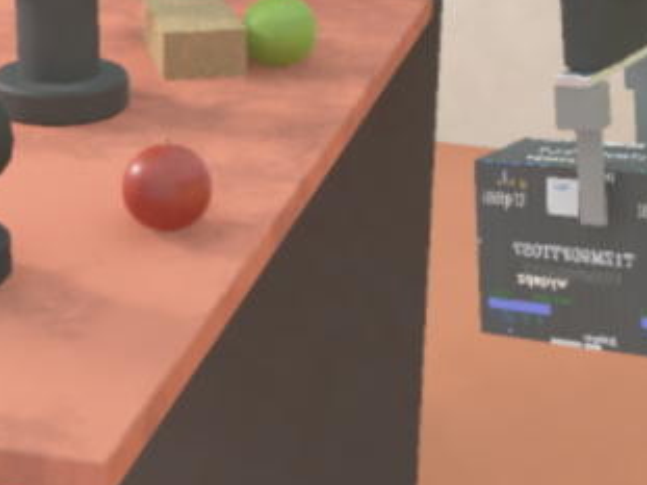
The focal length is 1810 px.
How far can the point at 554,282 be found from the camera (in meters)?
1.084

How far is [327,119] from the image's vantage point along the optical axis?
1.762 metres

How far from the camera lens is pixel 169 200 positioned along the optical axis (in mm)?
1438

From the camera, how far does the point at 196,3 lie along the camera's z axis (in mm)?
1974

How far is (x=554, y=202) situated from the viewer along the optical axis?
1.070m

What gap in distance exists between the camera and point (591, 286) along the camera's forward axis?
1.070 m

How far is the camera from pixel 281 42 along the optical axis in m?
1.886

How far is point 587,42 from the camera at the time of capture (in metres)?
1.009
